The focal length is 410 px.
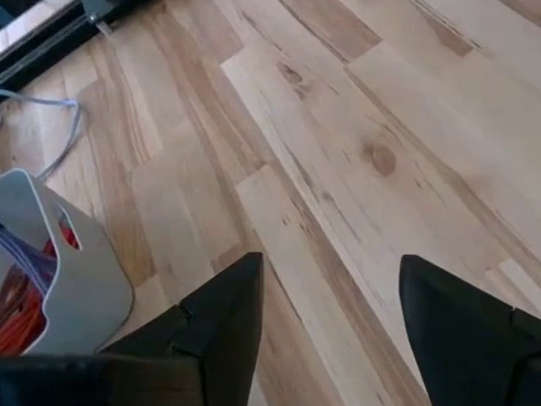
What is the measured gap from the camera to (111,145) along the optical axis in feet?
1.47

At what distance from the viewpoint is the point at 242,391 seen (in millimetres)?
82

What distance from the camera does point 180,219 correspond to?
0.36 metres

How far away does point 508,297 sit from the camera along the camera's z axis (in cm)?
23.1

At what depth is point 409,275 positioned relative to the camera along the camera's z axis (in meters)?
0.10

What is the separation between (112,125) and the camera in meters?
0.46

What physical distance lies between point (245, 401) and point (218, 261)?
0.24 meters

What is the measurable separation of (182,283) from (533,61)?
1.037 ft

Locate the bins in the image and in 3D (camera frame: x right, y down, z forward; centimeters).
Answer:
[91, 288], at (-12.7, 6.1, 30.2)

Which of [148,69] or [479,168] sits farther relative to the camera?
[148,69]

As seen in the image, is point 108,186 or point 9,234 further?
point 108,186

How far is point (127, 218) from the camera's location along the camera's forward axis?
1.278 ft

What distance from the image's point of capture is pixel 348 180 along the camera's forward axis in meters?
0.31

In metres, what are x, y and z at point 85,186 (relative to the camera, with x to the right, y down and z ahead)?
(-0.188, -0.017, 0.435)

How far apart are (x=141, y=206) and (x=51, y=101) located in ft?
0.78

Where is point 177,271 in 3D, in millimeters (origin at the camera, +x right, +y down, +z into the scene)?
(-74, 56, 340)

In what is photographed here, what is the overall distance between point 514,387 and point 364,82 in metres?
0.32

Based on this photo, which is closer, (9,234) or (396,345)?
(396,345)
